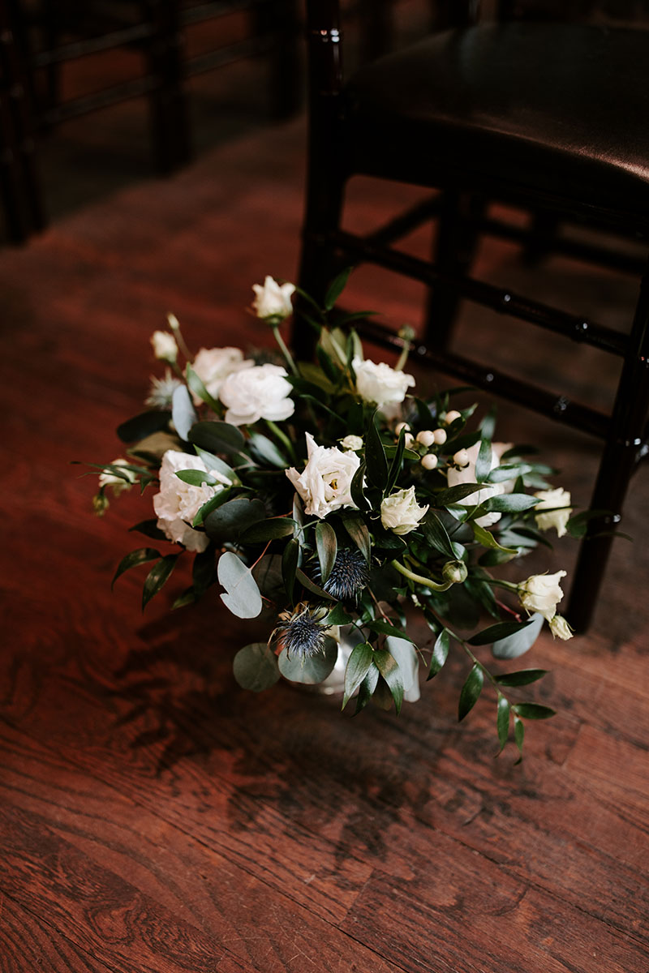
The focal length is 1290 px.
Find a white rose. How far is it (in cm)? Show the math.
Pixel: (183, 499)
Endpoints: (183, 452), (188, 550)
Apparent size = sqrt((188 - 183)**2 + (550 - 452)**2) = 98 px
True size ~ 7.8 cm
Distance from the camera = focal length * true size / apparent size = 1290 * 7.8 / 98 = 102.7 cm
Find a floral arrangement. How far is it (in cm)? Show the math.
Pixel: (340, 512)
Endpoints: (152, 392), (569, 637)
Apparent size = sqrt((569 - 152)**2 + (637 - 392)**2) = 484 px
True size ~ 40.1 cm
Distance from the camera = focal length * true size / apparent size = 1290 * 40.1 / 484 = 106.9 cm
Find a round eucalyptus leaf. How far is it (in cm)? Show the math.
Pixel: (310, 665)
Endpoints: (281, 673), (337, 656)
Apparent size = sqrt((337 - 281)**2 + (673 - 656)**2) = 59 px
True size ~ 4.6 cm
Distance from the camera = focal length * true size / apparent size = 1290 * 4.6 / 59 = 100.6 cm
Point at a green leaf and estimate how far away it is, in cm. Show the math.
Pixel: (376, 456)
Endpoints: (371, 417), (381, 492)
Apparent size = sqrt((381 - 371)**2 + (492 - 417)**2) = 76 px
True size ~ 6.0 cm
Distance from the camera = focal length * true size / apparent size = 1290 * 6.0 / 76 = 101.8 cm
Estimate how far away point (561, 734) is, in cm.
116.7
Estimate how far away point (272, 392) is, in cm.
107.3
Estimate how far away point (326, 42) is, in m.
1.165
